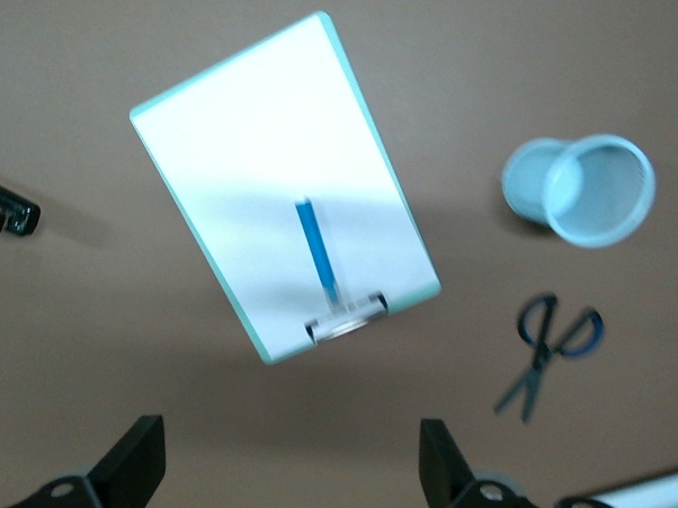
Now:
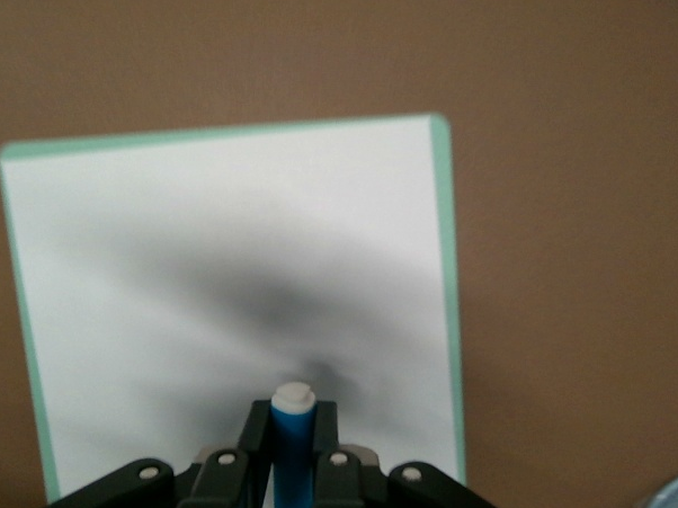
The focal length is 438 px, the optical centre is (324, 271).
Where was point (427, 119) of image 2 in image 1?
[316, 16]
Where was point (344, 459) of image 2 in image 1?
on the gripper
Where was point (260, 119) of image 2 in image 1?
[238, 50]
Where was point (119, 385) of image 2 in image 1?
[224, 204]
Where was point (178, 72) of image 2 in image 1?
[192, 43]
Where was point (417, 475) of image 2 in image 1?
on the gripper
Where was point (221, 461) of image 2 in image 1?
on the gripper
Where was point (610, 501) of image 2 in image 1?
[482, 179]
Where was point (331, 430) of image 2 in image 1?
on the gripper
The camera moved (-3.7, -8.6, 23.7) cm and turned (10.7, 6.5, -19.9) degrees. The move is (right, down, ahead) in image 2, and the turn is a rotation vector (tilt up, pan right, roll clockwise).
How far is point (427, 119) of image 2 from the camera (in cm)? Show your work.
In image 1: (316, 16)
Lens distortion: small
Corrected for the turn = (316, 16) rotated by (-10.7, -6.5, 19.9) degrees = (337, 118)
Disparity in x = 337 − 427 = -90 px
Pixels from centre = 337 − 324 = 13 px
Depth = (focal length × move right − pixels from centre × move ahead) / disparity = (438 × (-3.7) − 13 × 23.7) / (-90) = (-1620.6 − 308.1) / (-90) = -1928.7 / (-90) = 21.4 cm
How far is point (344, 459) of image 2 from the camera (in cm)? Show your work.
In image 1: it moves with the camera, so can't triangulate
Depth ≈ 11.8 cm
